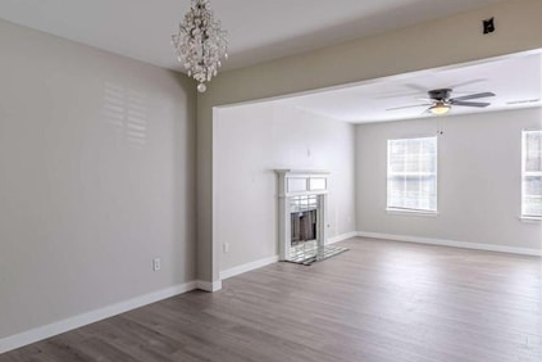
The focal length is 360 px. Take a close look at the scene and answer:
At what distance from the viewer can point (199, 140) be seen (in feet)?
14.4

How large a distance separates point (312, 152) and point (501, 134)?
3.37 m

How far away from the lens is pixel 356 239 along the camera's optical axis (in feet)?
27.0

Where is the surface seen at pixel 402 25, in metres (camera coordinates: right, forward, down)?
(1.04, 3.06, -1.26)

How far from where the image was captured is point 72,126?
10.1 feet

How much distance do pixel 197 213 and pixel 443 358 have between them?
282 cm

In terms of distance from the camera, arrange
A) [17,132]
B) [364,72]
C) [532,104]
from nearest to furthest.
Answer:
[17,132], [364,72], [532,104]

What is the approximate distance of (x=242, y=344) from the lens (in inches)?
117

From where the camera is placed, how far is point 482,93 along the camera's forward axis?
5646mm

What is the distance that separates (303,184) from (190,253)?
9.07 ft

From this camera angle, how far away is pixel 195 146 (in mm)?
4405

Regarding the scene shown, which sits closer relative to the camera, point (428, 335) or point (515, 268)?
point (428, 335)

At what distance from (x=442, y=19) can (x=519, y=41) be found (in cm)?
53

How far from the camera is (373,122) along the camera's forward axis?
27.5ft

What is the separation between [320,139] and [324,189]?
100 cm

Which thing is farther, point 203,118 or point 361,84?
point 203,118

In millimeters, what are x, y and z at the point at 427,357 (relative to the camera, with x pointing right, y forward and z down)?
(1161, 2949, 1342)

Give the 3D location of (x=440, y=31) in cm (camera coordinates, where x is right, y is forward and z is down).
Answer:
(127, 296, -115)

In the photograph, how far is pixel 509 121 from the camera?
7.07m

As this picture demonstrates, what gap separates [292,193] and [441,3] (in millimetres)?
3821

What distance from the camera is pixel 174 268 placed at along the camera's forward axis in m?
4.15

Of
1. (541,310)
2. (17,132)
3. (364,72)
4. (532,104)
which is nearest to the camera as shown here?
(17,132)
